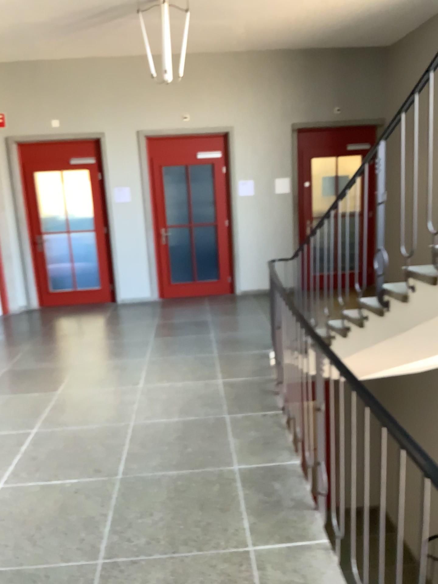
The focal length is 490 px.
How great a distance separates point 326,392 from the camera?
2230 millimetres

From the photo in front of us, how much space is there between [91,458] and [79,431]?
40cm

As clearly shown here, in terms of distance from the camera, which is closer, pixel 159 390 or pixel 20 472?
pixel 20 472

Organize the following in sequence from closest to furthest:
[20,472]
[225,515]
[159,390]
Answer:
[225,515] → [20,472] → [159,390]

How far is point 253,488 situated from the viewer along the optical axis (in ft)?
8.84

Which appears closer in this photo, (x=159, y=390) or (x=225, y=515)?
(x=225, y=515)

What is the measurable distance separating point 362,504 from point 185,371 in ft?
9.08

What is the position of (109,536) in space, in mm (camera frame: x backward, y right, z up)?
(-2385, -526, -1213)

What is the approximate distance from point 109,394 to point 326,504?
2180mm

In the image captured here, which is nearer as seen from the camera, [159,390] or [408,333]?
[408,333]

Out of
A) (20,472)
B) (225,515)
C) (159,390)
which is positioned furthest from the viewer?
(159,390)

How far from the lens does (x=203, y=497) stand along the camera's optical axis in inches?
104

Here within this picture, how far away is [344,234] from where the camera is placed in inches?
142

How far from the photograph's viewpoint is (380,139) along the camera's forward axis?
3.01 m

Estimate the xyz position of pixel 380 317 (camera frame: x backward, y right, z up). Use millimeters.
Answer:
(-3303, 1093, -211)

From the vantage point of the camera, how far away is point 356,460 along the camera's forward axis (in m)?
1.83

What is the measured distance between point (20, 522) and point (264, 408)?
5.88 feet

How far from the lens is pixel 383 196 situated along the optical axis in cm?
305

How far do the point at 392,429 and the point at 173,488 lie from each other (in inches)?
66.4

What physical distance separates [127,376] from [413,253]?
2675 millimetres

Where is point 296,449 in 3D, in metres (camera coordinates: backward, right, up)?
(-2.98, 0.48, -0.99)

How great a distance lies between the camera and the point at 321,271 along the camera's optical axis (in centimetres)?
405

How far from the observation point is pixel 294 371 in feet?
9.64
